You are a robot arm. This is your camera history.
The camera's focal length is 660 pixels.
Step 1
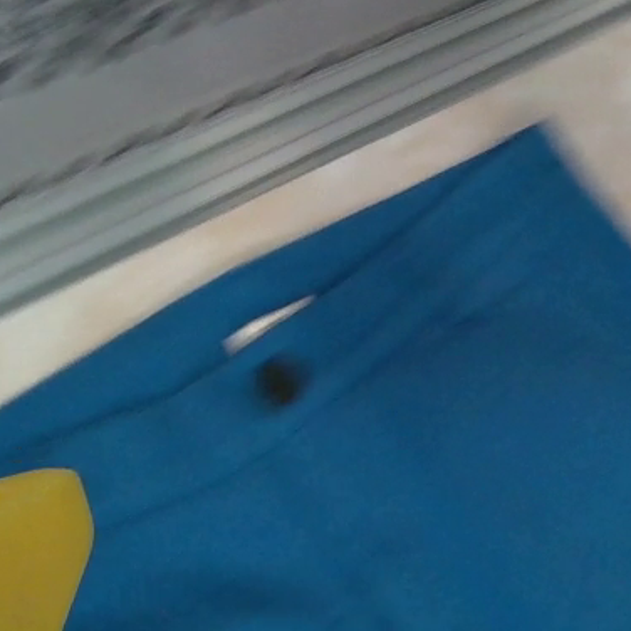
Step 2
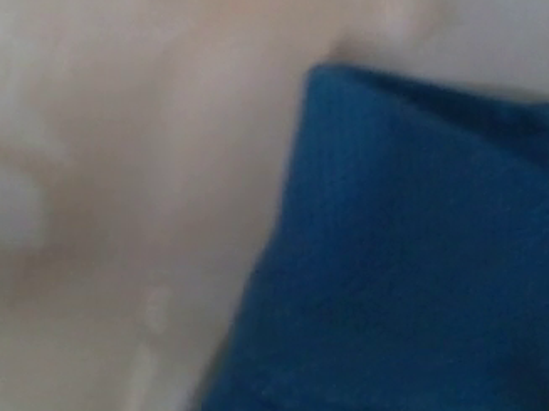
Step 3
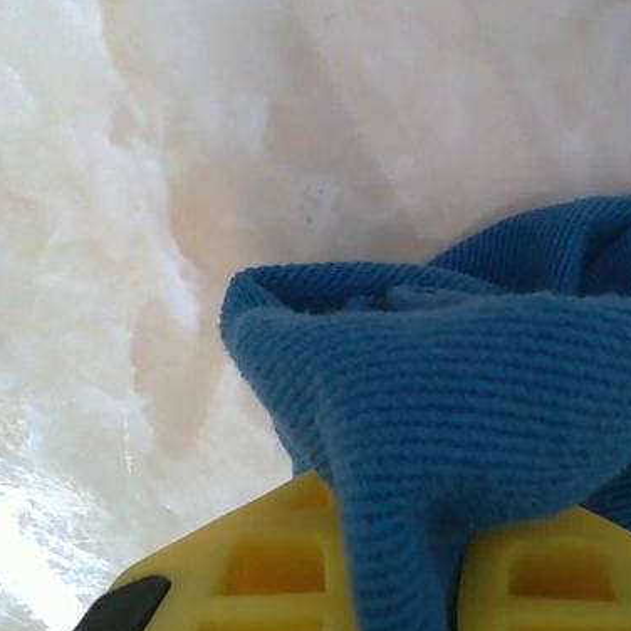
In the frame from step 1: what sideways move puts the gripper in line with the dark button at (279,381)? Estimate: 2 in to the left.
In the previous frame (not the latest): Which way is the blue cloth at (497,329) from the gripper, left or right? Right for the blue cloth at (497,329).
